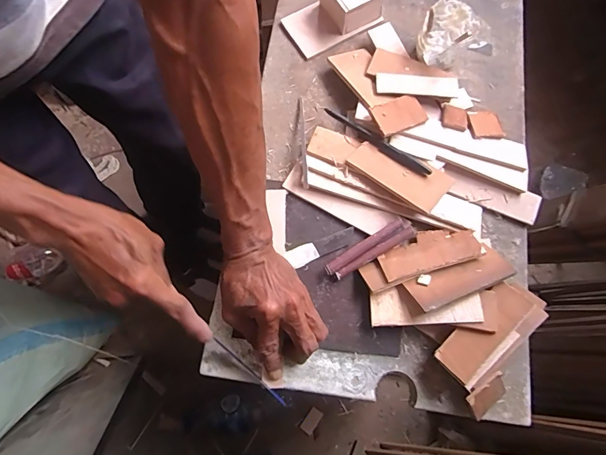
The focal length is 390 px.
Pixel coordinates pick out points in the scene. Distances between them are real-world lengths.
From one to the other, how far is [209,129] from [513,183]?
1.185ft

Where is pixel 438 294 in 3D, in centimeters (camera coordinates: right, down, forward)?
(13.8, 6.8, 39.7)

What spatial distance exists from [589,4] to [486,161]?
1.203m

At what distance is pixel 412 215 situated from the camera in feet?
1.483

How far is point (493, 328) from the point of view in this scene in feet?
1.287

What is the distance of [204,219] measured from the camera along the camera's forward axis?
0.980m

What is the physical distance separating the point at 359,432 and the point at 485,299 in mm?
635

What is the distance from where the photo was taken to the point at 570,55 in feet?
4.109

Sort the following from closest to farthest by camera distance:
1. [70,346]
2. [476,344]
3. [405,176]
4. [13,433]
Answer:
[476,344] → [405,176] → [13,433] → [70,346]

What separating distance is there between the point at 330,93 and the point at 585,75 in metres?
1.141

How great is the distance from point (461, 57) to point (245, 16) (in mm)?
384

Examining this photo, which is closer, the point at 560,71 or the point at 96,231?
the point at 96,231

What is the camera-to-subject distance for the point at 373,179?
0.449 meters

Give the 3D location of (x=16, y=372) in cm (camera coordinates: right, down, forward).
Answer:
(-55.2, 27.9, 75.1)

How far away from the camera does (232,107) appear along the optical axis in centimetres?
29.4

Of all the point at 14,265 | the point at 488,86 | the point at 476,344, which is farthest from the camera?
the point at 14,265

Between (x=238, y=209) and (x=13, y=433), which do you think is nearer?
(x=238, y=209)

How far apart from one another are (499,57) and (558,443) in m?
0.669

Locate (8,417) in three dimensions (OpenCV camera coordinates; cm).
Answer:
(-55.0, 35.4, 72.6)

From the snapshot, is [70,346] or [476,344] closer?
[476,344]

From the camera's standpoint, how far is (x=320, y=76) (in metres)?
0.516

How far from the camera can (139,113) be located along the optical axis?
543 millimetres

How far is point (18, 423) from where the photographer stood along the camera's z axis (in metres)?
0.775
